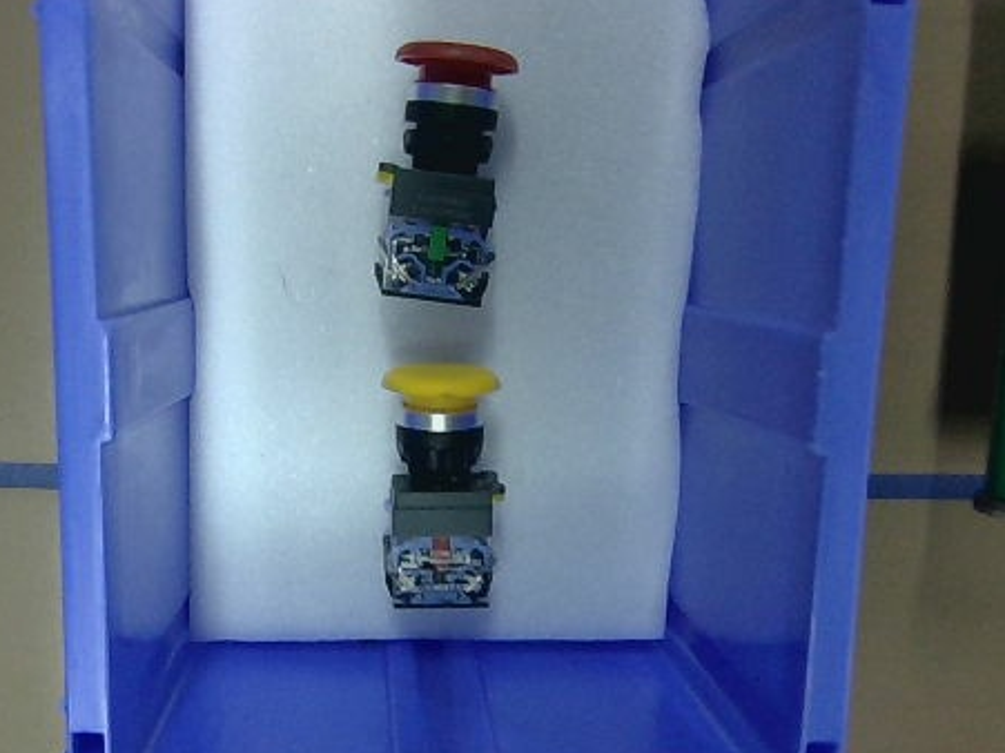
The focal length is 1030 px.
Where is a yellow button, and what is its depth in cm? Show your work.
Position in the image: (435, 388)
Opposite edges: (386, 388), (498, 388)
Apparent size = 498 - 386 = 112 px
Real size ≈ 3.6 cm
Depth = focal length × real size / apparent size = 1030 × 3.6 / 112 = 33.1 cm
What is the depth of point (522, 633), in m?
0.375
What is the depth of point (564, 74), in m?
0.341
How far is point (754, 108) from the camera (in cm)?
30.2
